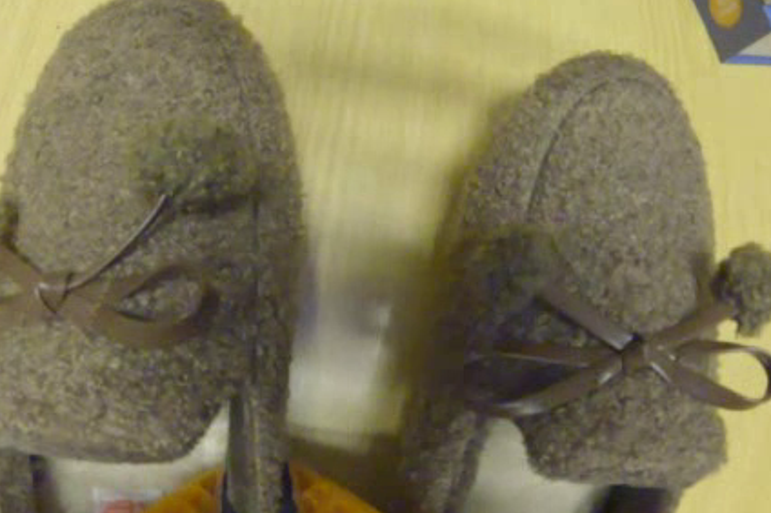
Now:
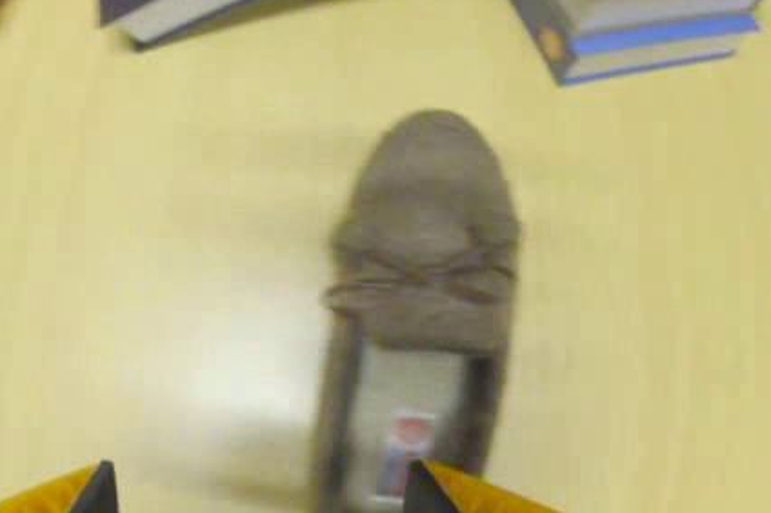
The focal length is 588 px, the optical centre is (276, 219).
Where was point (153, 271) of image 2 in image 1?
hidden
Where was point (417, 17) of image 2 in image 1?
out of view
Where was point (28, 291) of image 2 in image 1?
out of view
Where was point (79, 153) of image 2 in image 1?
[17, 48]
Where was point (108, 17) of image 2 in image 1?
out of view
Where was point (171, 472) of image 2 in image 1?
out of view
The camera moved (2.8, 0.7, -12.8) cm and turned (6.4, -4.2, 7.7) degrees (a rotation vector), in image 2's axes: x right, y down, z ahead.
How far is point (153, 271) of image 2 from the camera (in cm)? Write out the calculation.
Match in image 1: hidden, so can't triangulate
Depth: about 31.2 cm
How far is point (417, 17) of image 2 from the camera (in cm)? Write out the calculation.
Match in image 1: out of view, so can't triangulate
Depth: about 35.2 cm
